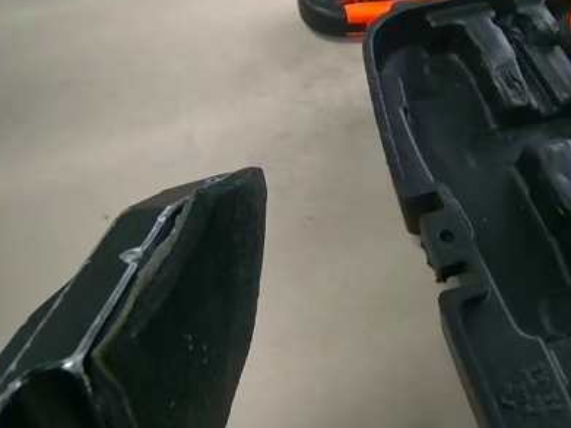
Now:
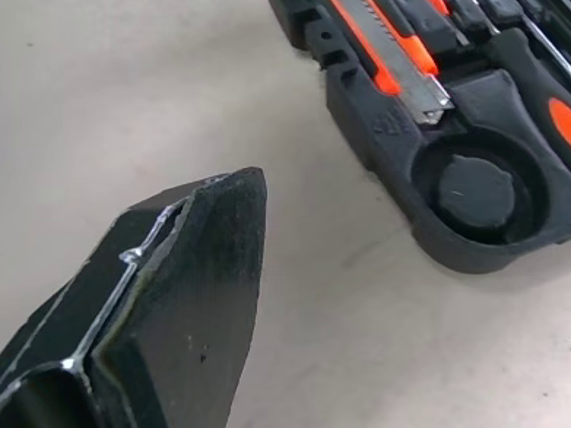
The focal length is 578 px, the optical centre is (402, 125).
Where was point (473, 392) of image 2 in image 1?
out of view
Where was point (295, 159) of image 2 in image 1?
[389, 420]
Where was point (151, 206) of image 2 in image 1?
on the gripper
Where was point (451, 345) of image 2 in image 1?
out of view
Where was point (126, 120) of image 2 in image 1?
hidden
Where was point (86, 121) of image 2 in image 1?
hidden
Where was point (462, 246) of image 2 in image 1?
out of view
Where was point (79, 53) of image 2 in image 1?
hidden
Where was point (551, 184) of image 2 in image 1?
out of view
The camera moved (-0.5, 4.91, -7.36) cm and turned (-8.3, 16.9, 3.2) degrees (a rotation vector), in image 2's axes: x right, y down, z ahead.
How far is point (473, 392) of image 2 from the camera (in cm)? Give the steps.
Match in image 1: out of view, so can't triangulate
Estimated depth ~ 20.5 cm
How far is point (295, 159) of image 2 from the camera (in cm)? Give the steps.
Match in image 1: (389, 420)
Lens distortion: small
Without the rotation = (389, 420) rotated by (8.3, -16.9, -3.2) degrees = (233, 336)
Parallax in y = 336 - 159 = 177 px
Pixels from centre = 336 - 125 = 211 px
Depth = (focal length * move down - pixels from centre * move ahead) / parallax = (578 * 4.91 - 211 * (-7.36)) / 177 = (2837.98 - (-1552.96)) / 177 = 4390.94 / 177 = 24.8 cm
